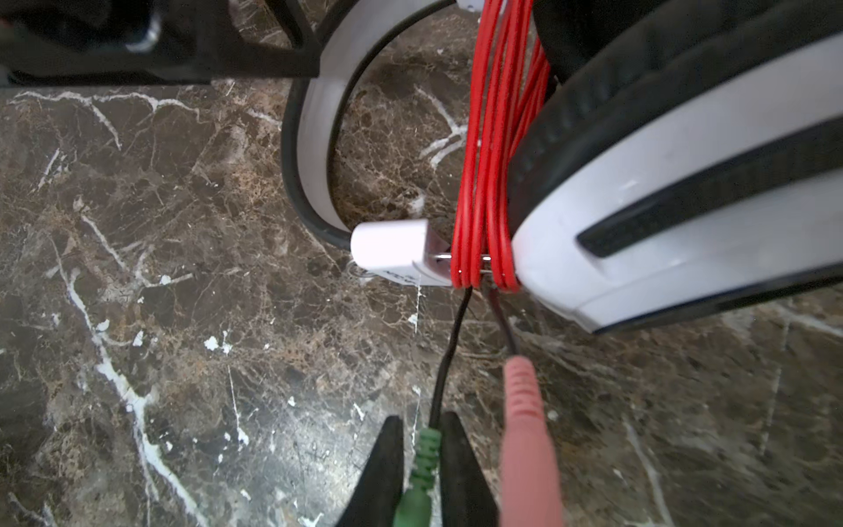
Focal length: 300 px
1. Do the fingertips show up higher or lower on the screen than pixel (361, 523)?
Higher.
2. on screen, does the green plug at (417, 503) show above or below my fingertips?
Below.
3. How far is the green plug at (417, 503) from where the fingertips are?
Around 2.2 centimetres.
